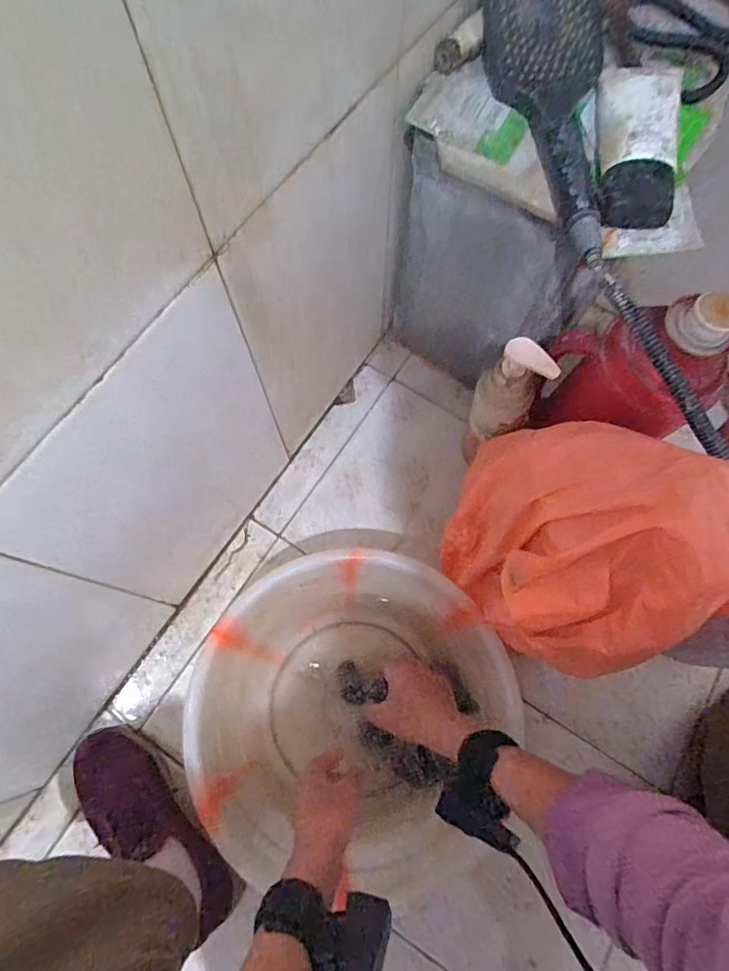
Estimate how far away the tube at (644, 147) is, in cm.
45.1
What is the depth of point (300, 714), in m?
0.545
